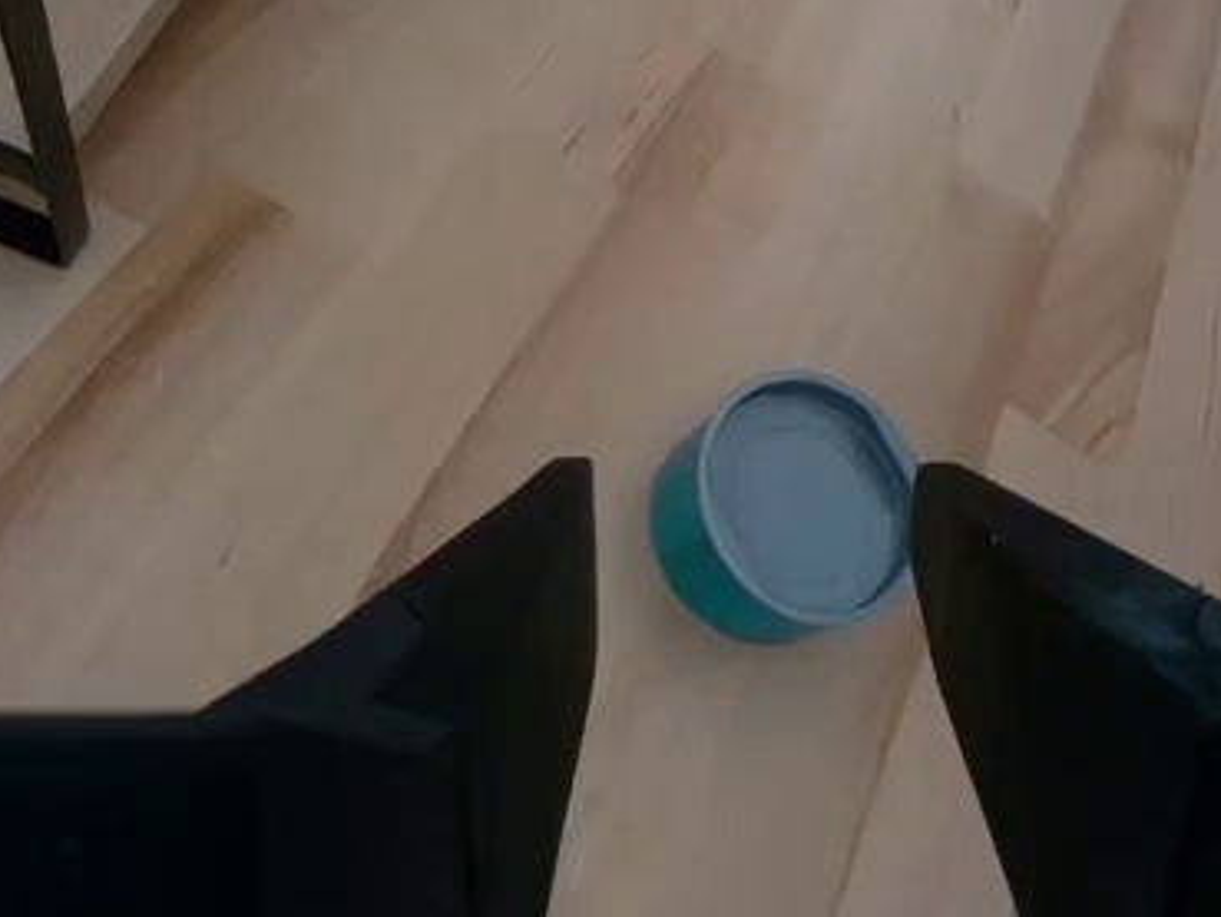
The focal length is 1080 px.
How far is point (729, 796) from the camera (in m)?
0.265
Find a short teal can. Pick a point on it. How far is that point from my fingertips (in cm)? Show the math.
Where the fingertips would meet: at (771, 519), depth ≈ 11.0 cm
Short teal can: at (785, 481), depth ≈ 27.7 cm
Ahead = object depth - fingertip depth = 27.7 - 11.0 = 16.7 cm
Right of the fingertips ≈ 1.9 cm
Down from the fingertips ≈ 2.0 cm
Total distance = √(ahead² + right² + down²) = √(16.7² + 1.9² + 2.0²) = 16.9 cm
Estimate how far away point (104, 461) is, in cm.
24.3
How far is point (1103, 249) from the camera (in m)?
0.396
